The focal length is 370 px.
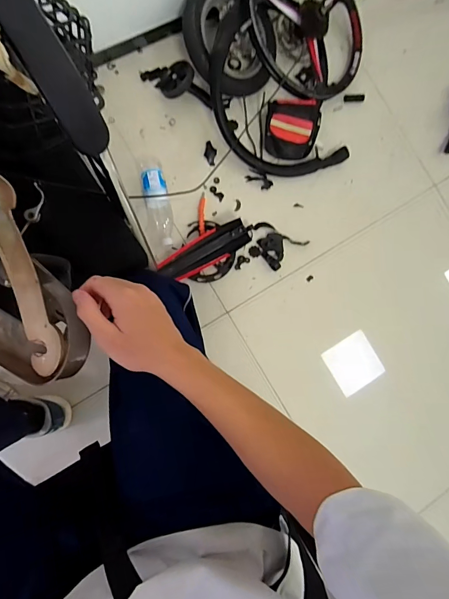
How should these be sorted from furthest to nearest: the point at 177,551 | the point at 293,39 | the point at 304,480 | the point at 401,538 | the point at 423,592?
the point at 293,39, the point at 177,551, the point at 304,480, the point at 401,538, the point at 423,592

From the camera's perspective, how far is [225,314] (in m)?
1.037

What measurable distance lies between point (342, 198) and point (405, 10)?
0.711m

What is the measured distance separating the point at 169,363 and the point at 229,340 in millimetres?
652

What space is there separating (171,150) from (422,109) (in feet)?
2.601

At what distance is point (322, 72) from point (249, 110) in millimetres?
253

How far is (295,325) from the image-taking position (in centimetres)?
111.1

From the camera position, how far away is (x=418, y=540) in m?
0.291

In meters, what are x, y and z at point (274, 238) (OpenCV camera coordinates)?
(0.145, -0.178, 1.073)

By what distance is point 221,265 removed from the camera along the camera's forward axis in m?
1.045

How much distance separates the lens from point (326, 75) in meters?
1.118

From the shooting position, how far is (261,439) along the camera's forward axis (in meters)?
0.362

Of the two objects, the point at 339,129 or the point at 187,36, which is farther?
the point at 339,129

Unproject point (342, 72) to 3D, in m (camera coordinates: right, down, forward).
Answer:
(0.369, -0.706, 1.154)

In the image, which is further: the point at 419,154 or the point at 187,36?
the point at 419,154

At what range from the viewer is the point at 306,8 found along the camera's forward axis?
1044 millimetres

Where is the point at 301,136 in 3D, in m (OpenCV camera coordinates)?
(0.221, -0.468, 1.061)

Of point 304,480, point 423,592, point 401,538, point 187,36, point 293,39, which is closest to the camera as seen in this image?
point 423,592

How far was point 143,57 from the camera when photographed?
1069mm

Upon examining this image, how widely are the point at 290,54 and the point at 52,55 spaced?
97.8 centimetres

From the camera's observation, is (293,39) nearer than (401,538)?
No

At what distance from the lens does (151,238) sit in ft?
3.374

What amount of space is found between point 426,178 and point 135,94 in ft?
3.039
